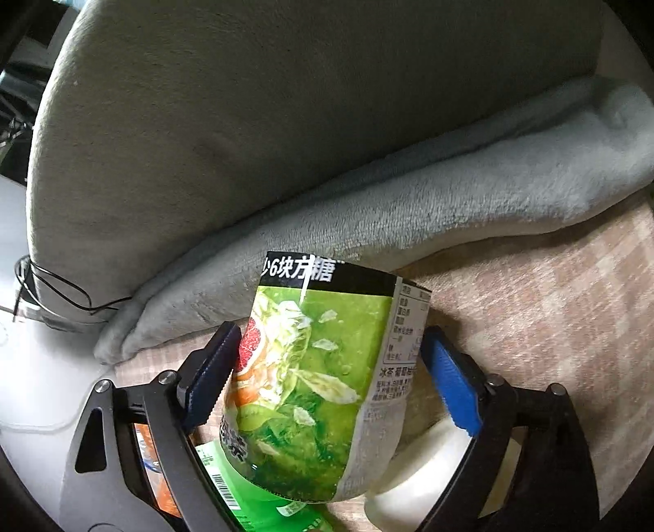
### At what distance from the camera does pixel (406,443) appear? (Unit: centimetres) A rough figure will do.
about 11cm

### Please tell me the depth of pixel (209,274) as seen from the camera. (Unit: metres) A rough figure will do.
about 0.16m

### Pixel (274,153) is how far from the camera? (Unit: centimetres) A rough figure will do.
about 13cm

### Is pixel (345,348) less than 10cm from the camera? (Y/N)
Y

